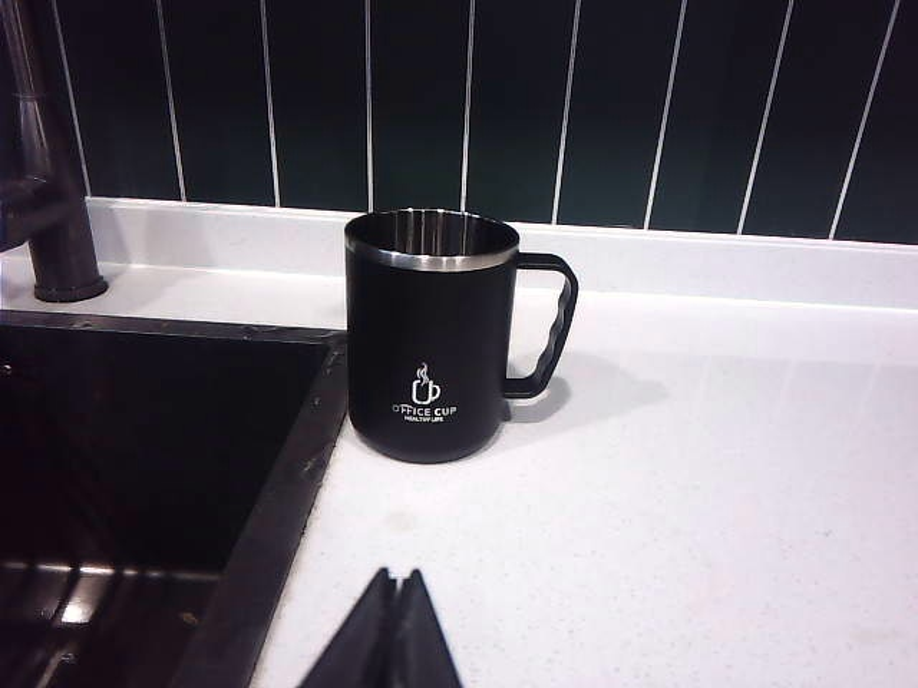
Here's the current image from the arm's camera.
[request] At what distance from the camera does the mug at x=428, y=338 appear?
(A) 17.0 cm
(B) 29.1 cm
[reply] (B)
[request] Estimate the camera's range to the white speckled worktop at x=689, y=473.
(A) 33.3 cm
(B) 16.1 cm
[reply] (A)
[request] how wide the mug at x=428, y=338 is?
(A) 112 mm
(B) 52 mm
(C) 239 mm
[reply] (A)
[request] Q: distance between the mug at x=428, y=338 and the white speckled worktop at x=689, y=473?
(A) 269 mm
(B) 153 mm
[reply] (B)
